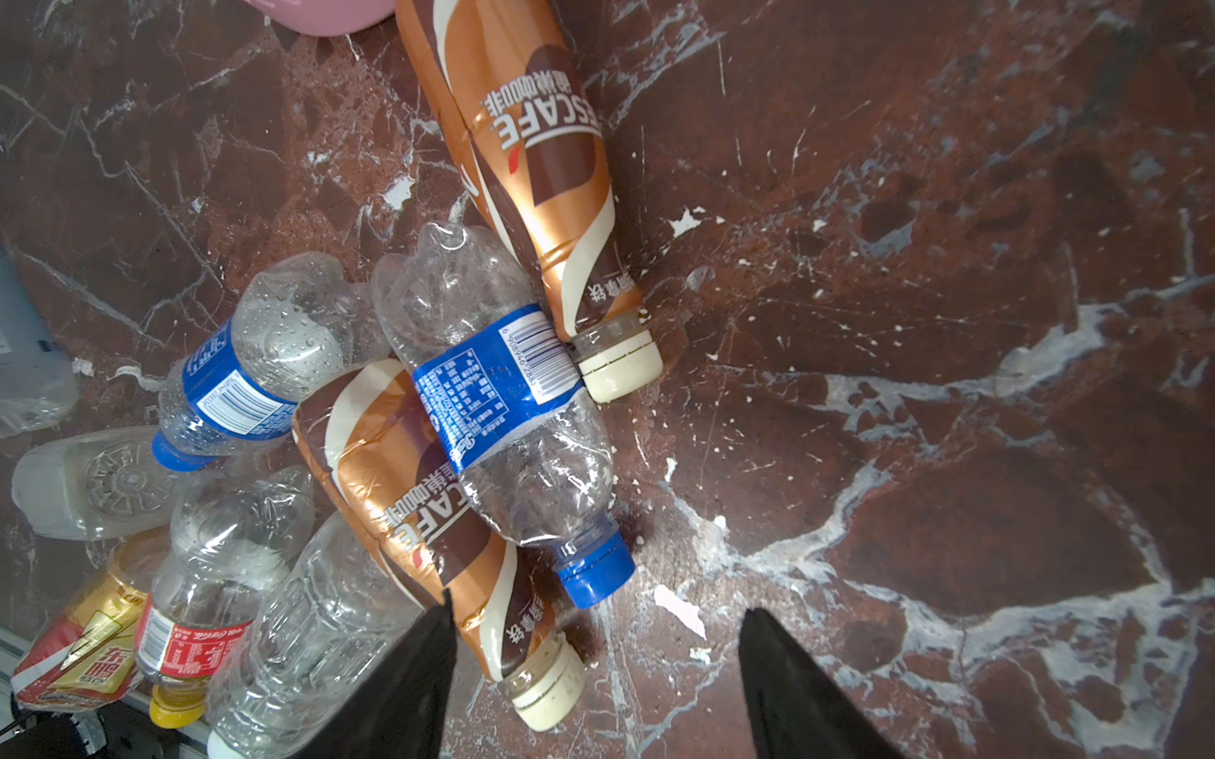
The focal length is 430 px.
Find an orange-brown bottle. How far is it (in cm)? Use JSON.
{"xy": [491, 56], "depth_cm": 14.5}
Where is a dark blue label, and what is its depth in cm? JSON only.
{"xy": [508, 375], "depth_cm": 16.8}
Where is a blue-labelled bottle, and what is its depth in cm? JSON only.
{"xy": [516, 420], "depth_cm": 17.6}
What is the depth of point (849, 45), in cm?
16.1
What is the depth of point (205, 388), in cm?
20.1
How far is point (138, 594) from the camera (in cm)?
24.5
